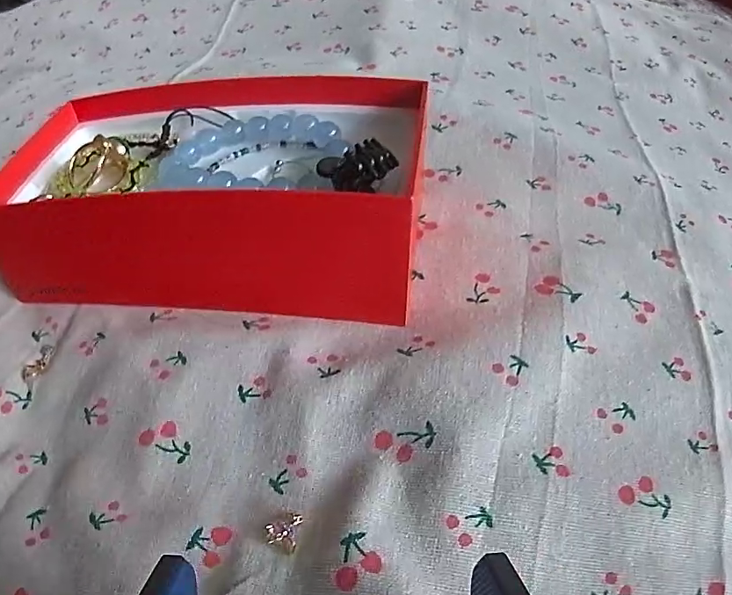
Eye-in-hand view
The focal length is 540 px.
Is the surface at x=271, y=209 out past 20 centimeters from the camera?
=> No
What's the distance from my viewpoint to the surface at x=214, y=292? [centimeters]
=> Approximately 19.9 centimeters.
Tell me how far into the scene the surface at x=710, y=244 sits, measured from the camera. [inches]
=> It's 9.0 inches away.
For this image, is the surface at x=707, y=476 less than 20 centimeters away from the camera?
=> Yes
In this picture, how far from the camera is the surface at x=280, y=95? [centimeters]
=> It's roughly 23.3 centimeters from the lens.
